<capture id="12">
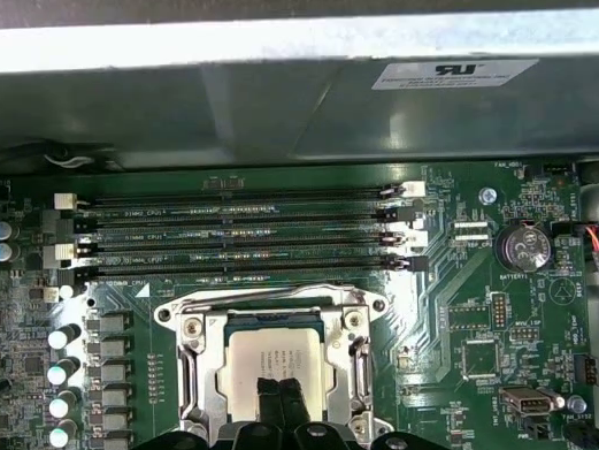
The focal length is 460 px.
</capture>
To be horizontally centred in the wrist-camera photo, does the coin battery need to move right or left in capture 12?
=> left
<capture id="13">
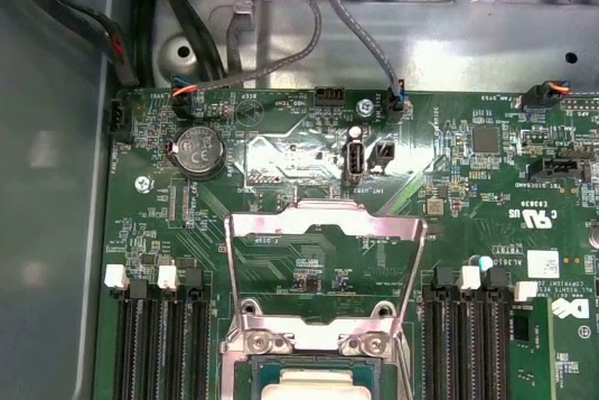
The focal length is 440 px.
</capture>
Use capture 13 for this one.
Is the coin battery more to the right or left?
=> left
